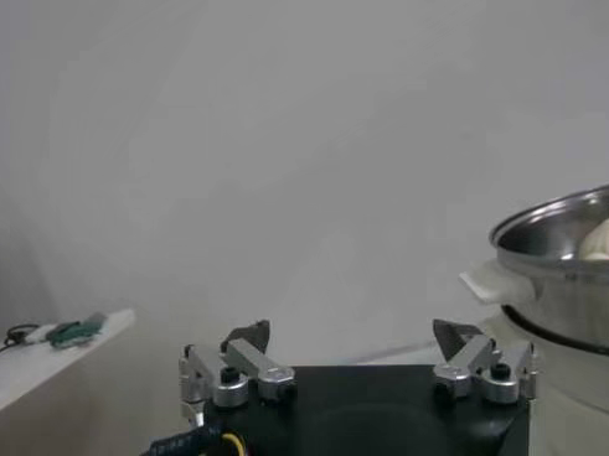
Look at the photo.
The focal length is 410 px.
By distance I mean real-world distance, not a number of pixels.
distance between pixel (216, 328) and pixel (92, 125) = 422 mm
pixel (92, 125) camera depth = 739 mm
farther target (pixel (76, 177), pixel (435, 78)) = pixel (76, 177)
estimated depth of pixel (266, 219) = 708 mm
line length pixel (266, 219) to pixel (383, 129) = 248 mm
